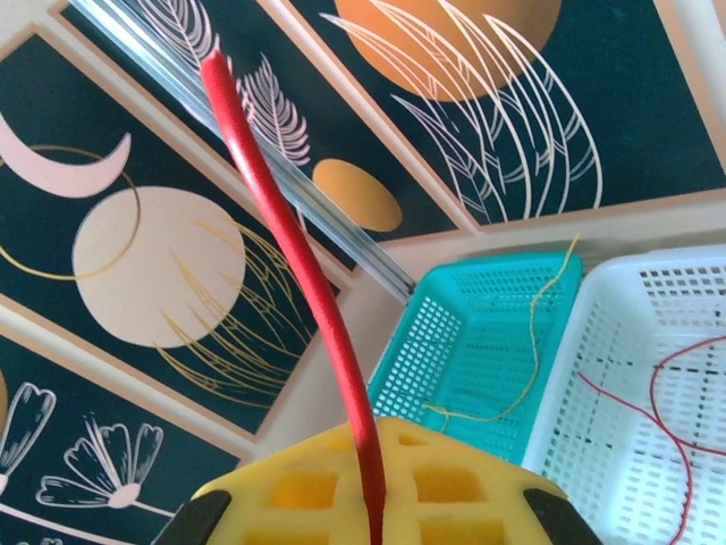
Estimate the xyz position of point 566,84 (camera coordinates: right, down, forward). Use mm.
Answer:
(196, -185, 428)

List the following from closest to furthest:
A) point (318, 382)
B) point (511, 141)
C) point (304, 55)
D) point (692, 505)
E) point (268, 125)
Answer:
1. point (692, 505)
2. point (511, 141)
3. point (304, 55)
4. point (268, 125)
5. point (318, 382)

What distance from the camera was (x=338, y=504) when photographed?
6.1cm

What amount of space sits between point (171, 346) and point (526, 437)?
0.533m

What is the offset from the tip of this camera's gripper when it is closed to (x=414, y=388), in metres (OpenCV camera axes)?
(0.075, 0.131, 0.574)

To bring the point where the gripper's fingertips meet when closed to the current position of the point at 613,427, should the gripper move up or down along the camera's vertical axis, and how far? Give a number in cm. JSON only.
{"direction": "down", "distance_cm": 12.2}

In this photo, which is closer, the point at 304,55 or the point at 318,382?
the point at 304,55

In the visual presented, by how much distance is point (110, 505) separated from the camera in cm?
64.1

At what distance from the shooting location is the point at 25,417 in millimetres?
587

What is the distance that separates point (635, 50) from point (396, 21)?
22.6cm

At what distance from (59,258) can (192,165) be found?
238mm

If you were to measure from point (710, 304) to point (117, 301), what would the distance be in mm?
745

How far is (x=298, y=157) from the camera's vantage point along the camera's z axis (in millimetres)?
764

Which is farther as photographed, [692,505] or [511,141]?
[511,141]

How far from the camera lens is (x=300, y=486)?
0.235 feet

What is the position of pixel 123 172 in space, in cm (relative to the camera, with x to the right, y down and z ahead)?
(-35.8, -15.7, 66.5)

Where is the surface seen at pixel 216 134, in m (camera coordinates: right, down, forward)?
(-0.245, -0.239, 0.747)

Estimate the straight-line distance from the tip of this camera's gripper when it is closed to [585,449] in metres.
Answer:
0.436

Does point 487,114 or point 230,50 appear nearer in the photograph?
point 487,114

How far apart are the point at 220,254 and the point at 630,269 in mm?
592

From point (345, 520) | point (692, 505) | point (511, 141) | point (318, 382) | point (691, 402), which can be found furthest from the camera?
point (318, 382)

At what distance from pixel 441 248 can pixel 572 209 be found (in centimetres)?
26.1

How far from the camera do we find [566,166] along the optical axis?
0.510 m

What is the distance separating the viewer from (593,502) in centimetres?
43.1

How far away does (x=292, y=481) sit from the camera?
0.232 feet

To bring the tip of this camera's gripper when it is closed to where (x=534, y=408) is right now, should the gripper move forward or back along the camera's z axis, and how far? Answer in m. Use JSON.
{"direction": "forward", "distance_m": 0.351}

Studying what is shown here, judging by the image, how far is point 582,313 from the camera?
47.7cm
